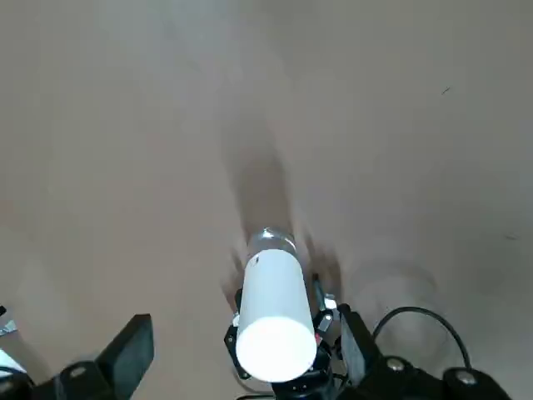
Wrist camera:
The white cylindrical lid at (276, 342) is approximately 5 centimeters in width.
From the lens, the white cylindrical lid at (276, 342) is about 23 centimeters away.
